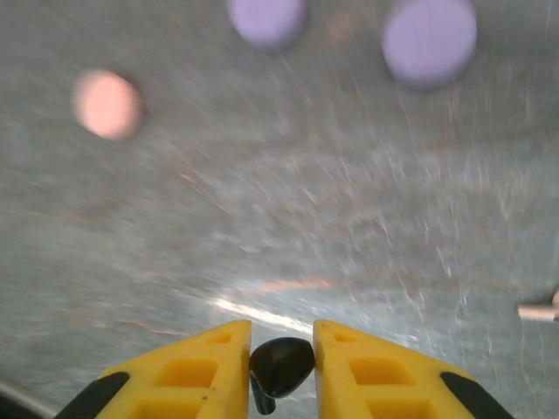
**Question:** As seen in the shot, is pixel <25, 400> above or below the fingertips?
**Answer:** below

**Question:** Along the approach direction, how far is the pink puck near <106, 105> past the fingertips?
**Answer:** about 19.8 cm

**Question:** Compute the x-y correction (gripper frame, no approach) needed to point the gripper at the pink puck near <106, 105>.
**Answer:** left by 13.5 cm / up by 2.9 cm

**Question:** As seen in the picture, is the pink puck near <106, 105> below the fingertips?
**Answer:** no

